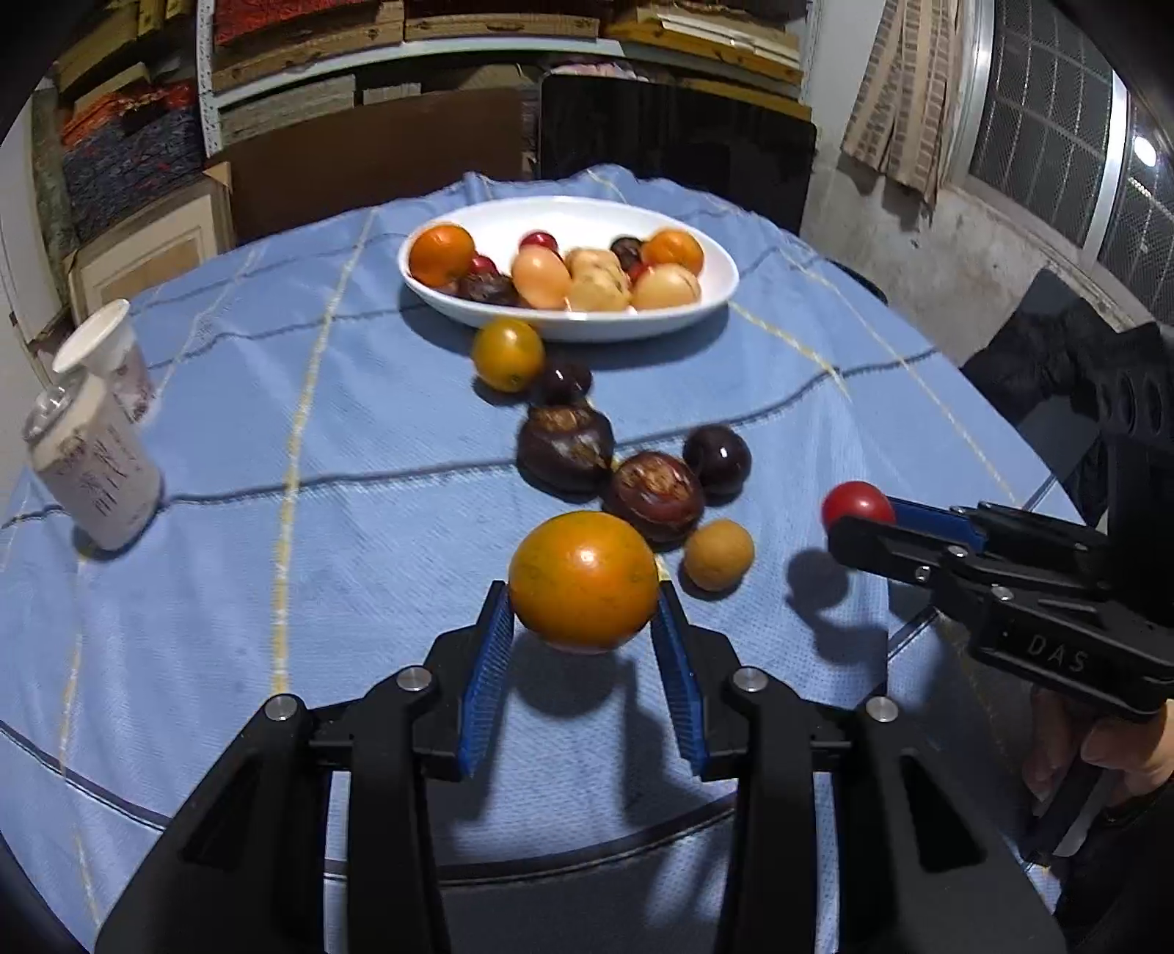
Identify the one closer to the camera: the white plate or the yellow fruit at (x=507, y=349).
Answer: yellow fruit
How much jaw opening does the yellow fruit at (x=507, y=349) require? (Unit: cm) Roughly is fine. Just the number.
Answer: 4
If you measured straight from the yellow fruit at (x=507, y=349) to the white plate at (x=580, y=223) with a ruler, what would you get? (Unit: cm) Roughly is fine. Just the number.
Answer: 25
